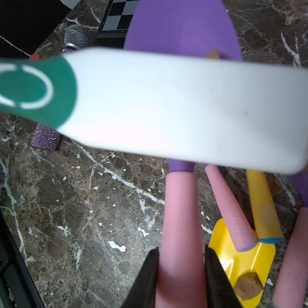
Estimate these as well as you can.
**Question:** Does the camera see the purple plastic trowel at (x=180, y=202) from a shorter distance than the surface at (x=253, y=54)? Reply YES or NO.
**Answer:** YES

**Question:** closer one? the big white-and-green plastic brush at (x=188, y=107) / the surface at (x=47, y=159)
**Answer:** the big white-and-green plastic brush at (x=188, y=107)

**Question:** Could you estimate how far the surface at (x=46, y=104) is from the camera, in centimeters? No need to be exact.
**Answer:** roughly 7 centimeters

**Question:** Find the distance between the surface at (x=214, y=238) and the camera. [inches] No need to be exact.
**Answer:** roughly 8 inches

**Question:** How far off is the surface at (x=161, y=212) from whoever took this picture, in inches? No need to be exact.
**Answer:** roughly 10 inches

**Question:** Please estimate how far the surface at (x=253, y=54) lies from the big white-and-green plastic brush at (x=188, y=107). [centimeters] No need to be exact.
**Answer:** roughly 28 centimeters

